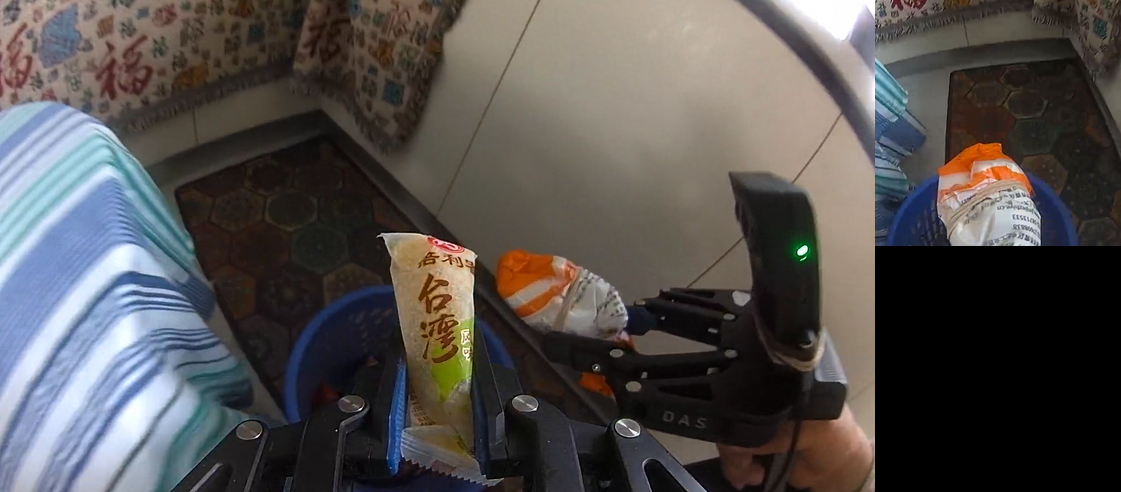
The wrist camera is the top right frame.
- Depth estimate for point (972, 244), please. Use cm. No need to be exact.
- Roughly 8cm
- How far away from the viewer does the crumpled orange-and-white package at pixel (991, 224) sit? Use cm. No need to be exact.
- Roughly 9cm
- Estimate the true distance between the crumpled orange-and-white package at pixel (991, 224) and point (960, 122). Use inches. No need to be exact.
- Roughly 27in
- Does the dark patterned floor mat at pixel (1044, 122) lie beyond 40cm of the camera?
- Yes
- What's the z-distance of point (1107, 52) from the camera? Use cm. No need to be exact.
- Roughly 51cm
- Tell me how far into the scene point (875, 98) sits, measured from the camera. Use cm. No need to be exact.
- Roughly 38cm
